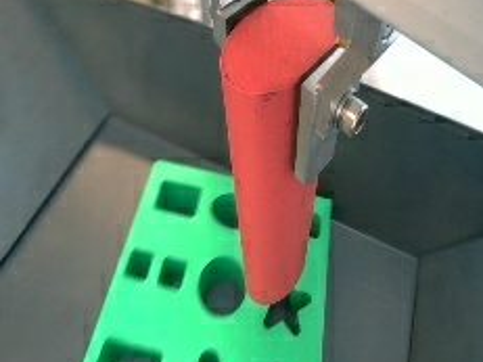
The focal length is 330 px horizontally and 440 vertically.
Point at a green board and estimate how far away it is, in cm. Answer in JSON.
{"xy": [176, 356], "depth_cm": 32.1}
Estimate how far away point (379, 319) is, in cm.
39.6
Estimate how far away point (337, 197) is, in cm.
43.6
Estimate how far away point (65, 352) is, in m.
0.365
